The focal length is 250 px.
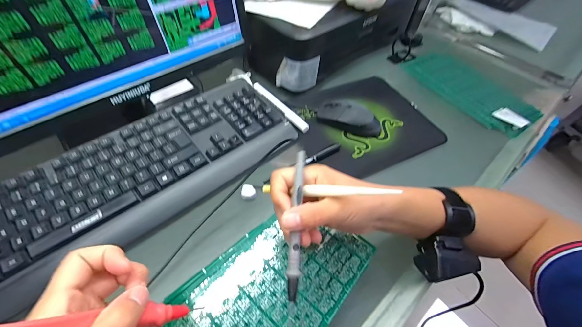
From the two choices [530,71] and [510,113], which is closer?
[510,113]

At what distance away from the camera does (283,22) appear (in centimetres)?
43.0

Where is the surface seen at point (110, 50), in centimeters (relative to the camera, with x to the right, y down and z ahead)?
(-23.5, -14.7, 33.0)

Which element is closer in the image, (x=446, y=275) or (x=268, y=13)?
(x=446, y=275)

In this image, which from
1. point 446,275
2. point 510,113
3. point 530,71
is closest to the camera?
point 446,275

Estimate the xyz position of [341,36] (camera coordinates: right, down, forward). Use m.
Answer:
(0.094, -0.236, 0.471)

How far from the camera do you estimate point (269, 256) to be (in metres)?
0.290

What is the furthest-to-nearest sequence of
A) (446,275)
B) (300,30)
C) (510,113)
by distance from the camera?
(510,113)
(300,30)
(446,275)

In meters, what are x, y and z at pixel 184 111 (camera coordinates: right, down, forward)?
(-0.168, -0.082, 0.399)

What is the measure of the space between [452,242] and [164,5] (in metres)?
0.465

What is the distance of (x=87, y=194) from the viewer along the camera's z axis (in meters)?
0.312

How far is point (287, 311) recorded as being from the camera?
0.857 ft

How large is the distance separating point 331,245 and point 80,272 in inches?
9.18

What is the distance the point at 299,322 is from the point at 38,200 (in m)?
0.334

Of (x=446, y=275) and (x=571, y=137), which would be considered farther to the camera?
(x=571, y=137)

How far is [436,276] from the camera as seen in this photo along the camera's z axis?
257 mm

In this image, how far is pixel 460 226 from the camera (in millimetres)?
273

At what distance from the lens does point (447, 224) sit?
10.87 inches

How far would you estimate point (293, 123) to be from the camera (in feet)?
1.452

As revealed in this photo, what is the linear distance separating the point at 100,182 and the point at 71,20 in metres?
0.191

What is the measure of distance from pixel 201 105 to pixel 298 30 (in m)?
0.202

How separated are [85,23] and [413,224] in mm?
439

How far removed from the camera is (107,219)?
0.304 meters
